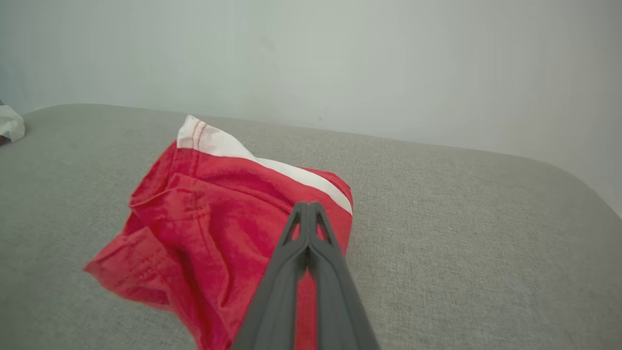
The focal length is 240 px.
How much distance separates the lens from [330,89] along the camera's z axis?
1.917ft

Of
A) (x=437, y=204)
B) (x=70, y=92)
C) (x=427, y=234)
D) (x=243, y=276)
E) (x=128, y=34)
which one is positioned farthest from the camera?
(x=70, y=92)

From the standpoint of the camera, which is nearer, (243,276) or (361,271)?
(243,276)

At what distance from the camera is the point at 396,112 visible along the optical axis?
58.2 centimetres

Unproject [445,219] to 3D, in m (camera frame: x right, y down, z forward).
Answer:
(0.134, 0.045, 0.234)

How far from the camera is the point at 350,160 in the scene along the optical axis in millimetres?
306

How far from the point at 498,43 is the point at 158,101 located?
2.921 ft

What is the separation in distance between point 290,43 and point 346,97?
7.09 inches

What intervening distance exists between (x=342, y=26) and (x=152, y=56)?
0.523 metres

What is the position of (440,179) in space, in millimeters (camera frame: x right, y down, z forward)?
(157, 5, 286)

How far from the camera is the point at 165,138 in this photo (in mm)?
331

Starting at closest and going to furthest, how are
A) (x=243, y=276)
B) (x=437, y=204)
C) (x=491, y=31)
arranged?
1. (x=243, y=276)
2. (x=437, y=204)
3. (x=491, y=31)

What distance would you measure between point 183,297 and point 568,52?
27.45 inches

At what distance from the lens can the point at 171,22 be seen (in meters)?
0.568

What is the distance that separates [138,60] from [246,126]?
53.6 cm

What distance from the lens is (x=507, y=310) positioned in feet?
0.562

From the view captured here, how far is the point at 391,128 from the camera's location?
2.010 feet

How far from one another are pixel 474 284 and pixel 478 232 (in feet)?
0.195

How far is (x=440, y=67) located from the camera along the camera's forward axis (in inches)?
19.51

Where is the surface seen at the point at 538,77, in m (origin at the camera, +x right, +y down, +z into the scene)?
(0.462, -0.198, 0.459)

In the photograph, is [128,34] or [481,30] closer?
[481,30]

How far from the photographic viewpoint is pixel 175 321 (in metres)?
0.158

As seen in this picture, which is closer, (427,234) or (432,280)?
(432,280)
